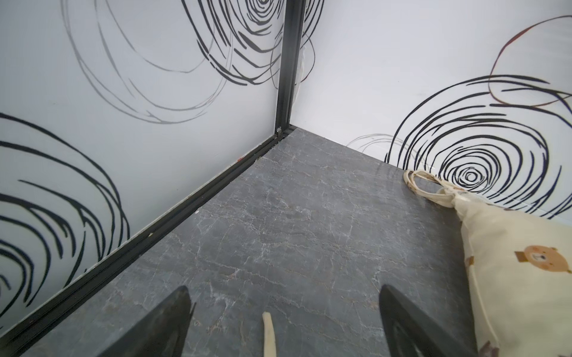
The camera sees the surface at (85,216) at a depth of 230 millimeters.
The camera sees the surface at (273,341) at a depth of 187 millimeters.
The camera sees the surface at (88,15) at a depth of 172 millimeters.
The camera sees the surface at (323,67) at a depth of 442 millimeters.
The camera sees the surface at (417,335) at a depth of 68 millimeters.
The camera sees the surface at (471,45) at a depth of 315 millimeters.
